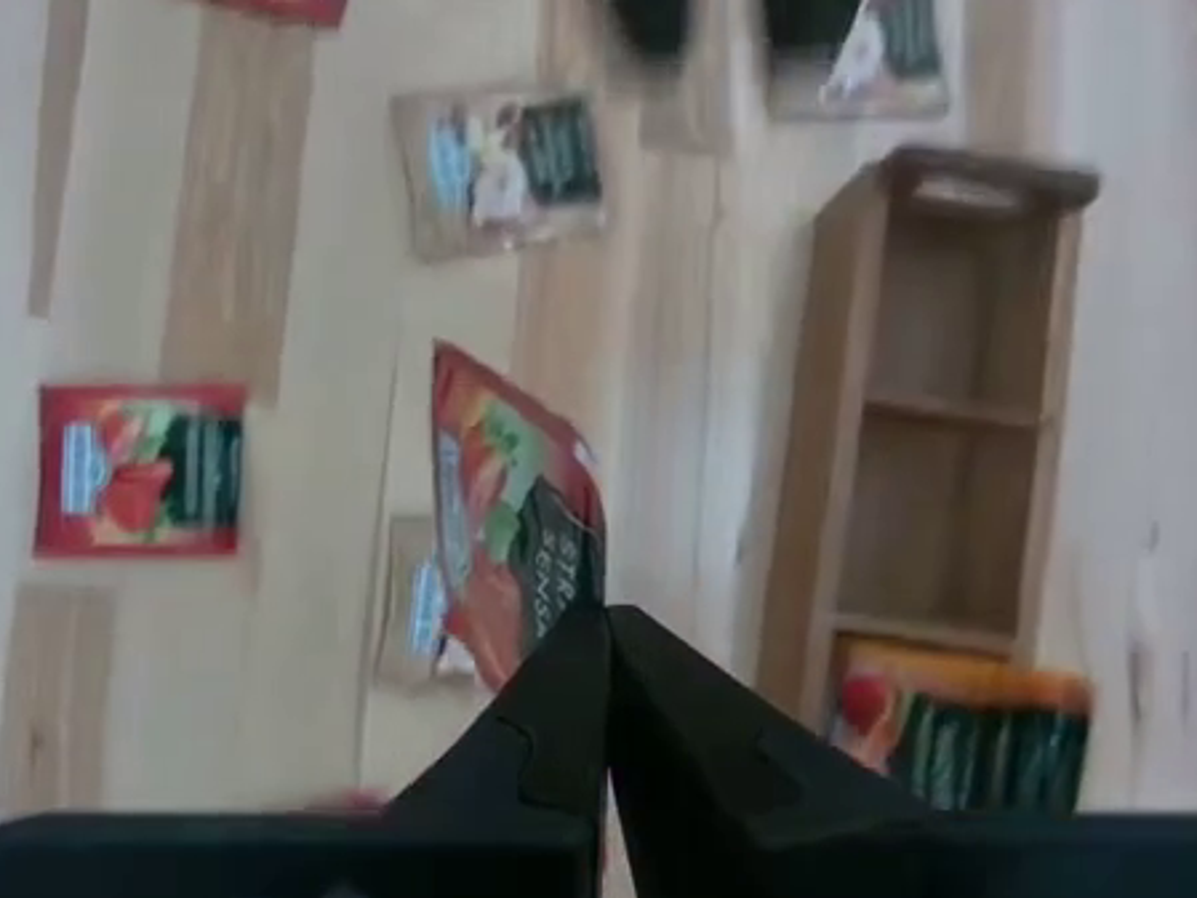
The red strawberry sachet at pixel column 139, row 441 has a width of 7.4 centimeters.
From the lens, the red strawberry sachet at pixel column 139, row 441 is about 32.3 centimeters away.
